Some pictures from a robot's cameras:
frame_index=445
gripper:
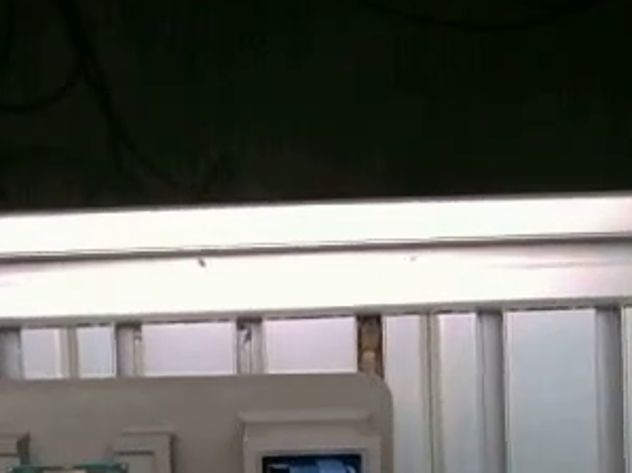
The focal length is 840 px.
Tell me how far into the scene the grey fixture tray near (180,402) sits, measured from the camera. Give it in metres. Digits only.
0.265
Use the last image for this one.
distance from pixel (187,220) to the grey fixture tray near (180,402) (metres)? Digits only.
0.060
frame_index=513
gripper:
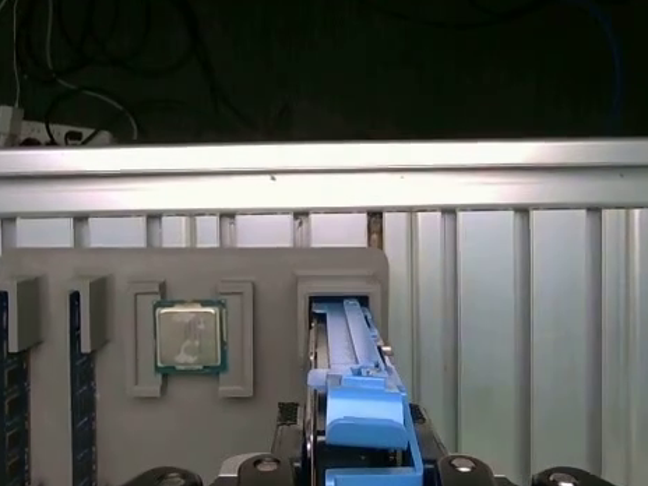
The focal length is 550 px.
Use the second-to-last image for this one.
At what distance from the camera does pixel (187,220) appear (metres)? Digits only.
0.276
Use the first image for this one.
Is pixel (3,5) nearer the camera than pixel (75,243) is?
no
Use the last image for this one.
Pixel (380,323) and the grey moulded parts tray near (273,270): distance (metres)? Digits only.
0.063
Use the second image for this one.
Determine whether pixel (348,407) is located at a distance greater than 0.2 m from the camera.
no
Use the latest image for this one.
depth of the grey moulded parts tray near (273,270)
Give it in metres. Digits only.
0.293
